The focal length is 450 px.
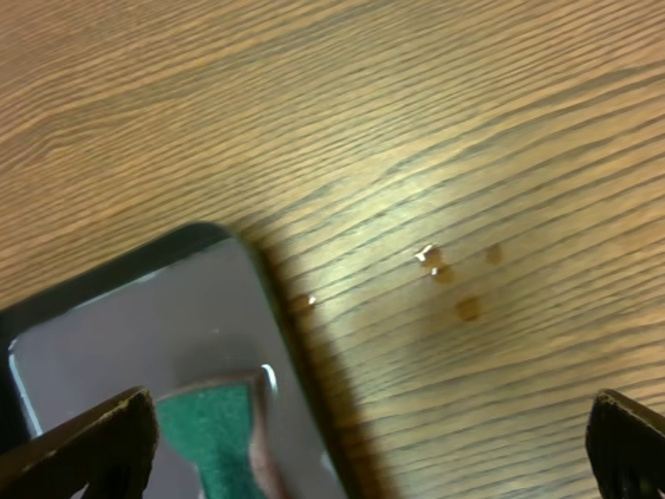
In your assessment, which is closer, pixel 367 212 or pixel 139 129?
pixel 367 212

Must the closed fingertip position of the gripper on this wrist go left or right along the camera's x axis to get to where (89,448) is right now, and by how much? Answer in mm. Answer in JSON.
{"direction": "left", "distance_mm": 48}

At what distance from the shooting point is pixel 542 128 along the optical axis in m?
0.22

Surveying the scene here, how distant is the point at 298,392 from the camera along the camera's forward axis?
0.25 metres

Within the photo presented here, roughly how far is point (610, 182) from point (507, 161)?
0.05 metres

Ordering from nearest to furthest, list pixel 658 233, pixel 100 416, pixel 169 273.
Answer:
pixel 100 416
pixel 658 233
pixel 169 273

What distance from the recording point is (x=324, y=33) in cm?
24.6

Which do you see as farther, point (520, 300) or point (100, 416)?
point (520, 300)

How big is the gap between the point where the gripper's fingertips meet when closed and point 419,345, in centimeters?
15.0

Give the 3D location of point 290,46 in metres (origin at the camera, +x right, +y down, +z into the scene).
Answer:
(-0.023, -0.112, 0.249)

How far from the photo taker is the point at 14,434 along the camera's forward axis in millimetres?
274

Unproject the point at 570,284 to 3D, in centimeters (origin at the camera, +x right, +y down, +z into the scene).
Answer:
(12.3, 1.8, 22.2)

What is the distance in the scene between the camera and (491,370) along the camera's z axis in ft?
0.76

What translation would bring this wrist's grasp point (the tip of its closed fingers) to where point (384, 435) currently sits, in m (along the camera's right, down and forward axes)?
(0.021, 0.067, 0.148)

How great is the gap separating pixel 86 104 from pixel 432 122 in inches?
7.95

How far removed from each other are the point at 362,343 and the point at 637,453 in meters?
0.17

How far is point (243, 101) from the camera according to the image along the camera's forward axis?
10.06 inches

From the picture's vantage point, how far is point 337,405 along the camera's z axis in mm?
248

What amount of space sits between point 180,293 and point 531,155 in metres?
0.20

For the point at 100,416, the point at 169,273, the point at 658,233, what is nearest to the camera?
the point at 100,416

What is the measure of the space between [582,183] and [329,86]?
5.64 inches

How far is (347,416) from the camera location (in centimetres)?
24.7

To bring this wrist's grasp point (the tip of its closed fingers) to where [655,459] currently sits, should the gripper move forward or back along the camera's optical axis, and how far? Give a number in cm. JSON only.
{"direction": "back", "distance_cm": 2.6}

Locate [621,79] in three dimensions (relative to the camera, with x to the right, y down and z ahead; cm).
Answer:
(14.8, -8.7, 21.6)

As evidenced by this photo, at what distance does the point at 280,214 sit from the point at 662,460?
0.21 m

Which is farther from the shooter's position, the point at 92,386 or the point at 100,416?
the point at 92,386

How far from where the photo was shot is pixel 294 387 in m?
0.25
